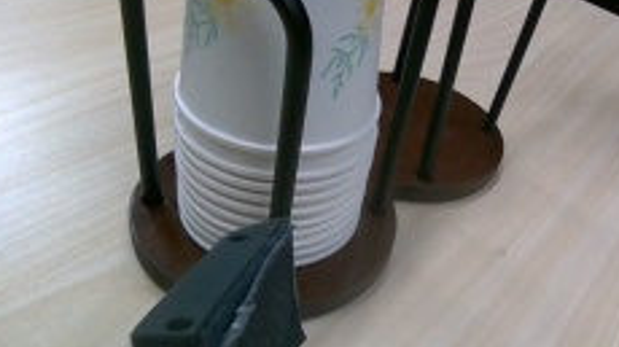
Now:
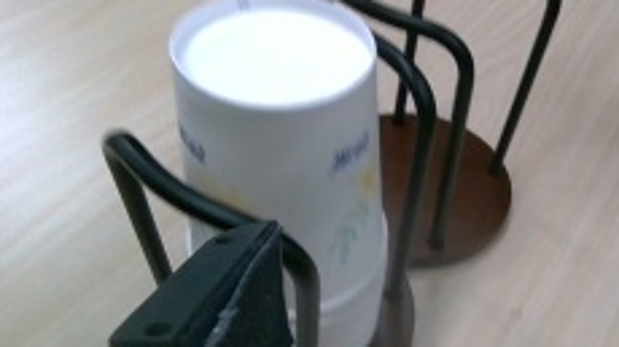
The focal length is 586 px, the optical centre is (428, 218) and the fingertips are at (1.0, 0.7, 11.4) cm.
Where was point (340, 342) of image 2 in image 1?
[318, 219]
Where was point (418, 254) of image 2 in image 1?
[404, 181]
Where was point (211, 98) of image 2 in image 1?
out of view
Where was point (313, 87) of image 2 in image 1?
out of view
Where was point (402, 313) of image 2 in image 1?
[383, 228]
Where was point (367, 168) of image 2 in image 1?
out of view
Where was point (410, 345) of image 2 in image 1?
[388, 255]
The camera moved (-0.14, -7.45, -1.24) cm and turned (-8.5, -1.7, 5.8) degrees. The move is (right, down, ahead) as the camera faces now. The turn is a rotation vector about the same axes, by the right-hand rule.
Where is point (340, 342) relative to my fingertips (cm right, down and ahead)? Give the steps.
In image 1: (318, 219)
Lens distortion: small
Corrected for the turn = (318, 219) rotated by (8.5, 1.7, -5.8) degrees = (331, 142)
Shift in y = 142 - 342 = -200 px
Pixels from centre = 142 - 218 = -76 px
Depth = (focal length · move down - pixels from centre · move ahead) / shift = (586 · (-7.45) - (-76) · (-1.24)) / (-200) = (-4365.7 - 94.24) / (-200) = -4459.94 / (-200) = 22.3 cm
Right of the camera = (x - centre x) · depth / focal length = (340 - 428) · 22.3 / 586 = -3.3 cm
Down from the camera = (y - centre y) · depth / focal length = (342 - 218) · 22.3 / 586 = 4.7 cm
Offset = (right, down, depth) - fingertips = (-3.3, 4.7, 22.3) - (1.0, 0.7, 11.4) = (-4.3, 4.0, 10.9) cm
Between the fingers? no
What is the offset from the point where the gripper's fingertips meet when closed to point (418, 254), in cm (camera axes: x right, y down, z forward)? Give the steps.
In image 1: (404, 181)
Lens distortion: small
Corrected for the turn = (404, 181) rotated by (8.5, 1.7, -5.8) degrees = (413, 94)
Shift in y = 94 - 254 = -160 px
Pixels from centre = 94 - 218 = -124 px
Depth = (focal length · move down - pixels from centre · move ahead) / shift = (586 · (-7.45) - (-124) · (-1.24)) / (-160) = (-4365.7 - 153.76) / (-160) = -4519.46 / (-160) = 28.2 cm
Right of the camera = (x - centre x) · depth / focal length = (418 - 428) · 28.2 / 586 = -0.5 cm
Down from the camera = (y - centre y) · depth / focal length = (254 - 218) · 28.2 / 586 = 1.7 cm
Offset = (right, down, depth) - fingertips = (-0.5, 1.7, 28.2) - (1.0, 0.7, 11.4) = (-1.5, 1.0, 16.8) cm
Between the fingers? no
